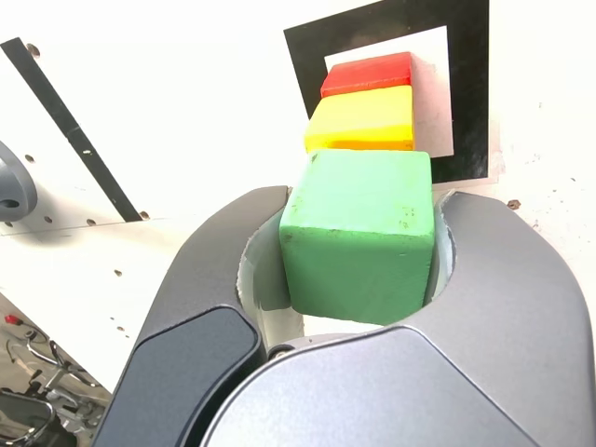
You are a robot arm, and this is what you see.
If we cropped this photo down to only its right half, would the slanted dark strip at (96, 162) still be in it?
No.
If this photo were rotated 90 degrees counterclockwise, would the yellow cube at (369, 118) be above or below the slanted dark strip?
Above.
